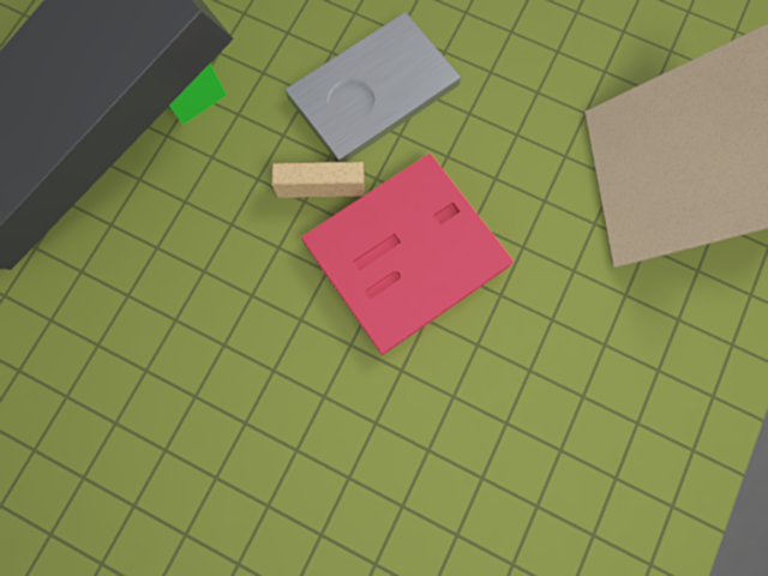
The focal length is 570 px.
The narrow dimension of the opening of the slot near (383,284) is 0.2 inches.
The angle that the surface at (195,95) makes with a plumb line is 0 deg.
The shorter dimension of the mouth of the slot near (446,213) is 0.3 inches.
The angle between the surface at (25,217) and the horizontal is 90 deg.
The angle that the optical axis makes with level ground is 78 deg.
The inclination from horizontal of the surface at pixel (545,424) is 0 deg.
